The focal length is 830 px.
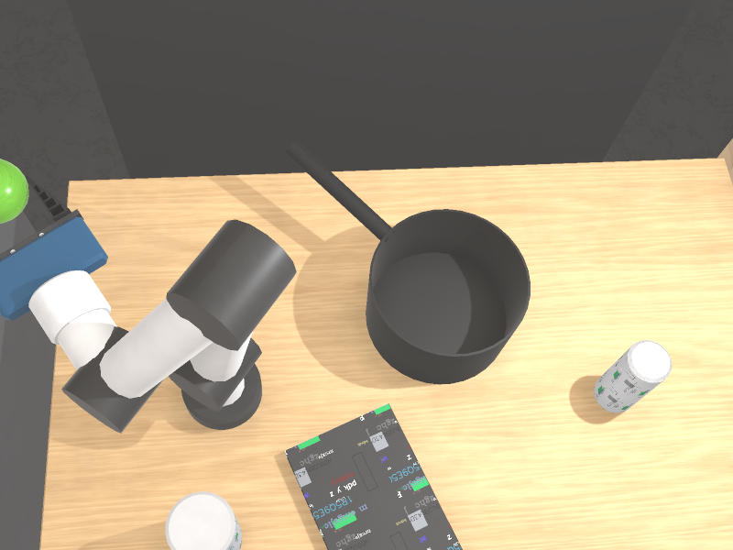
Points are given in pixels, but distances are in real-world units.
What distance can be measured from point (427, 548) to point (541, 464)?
0.602 ft

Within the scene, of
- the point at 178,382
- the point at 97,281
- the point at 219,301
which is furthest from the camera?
the point at 97,281

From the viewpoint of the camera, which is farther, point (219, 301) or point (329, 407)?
point (329, 407)

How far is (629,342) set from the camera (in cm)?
113.0

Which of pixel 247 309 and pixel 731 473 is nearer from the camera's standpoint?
pixel 247 309

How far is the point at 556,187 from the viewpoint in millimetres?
1229

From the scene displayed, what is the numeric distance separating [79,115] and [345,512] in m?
1.660

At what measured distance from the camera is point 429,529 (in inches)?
39.00

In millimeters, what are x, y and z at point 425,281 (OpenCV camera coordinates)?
(81, 9, 1144)

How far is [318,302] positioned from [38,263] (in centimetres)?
37.5

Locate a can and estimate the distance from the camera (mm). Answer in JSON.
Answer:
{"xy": [632, 376], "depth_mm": 976}

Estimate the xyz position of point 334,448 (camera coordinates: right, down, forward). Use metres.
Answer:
(-0.039, 0.214, 1.024)

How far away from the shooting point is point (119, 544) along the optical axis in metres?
0.976

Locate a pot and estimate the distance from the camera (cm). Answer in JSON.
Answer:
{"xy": [435, 285], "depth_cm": 114.3}

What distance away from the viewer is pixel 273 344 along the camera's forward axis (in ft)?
3.593

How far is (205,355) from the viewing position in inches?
32.46

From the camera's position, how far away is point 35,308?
2.824 feet

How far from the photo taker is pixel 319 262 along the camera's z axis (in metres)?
1.150

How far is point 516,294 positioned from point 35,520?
79.1 centimetres
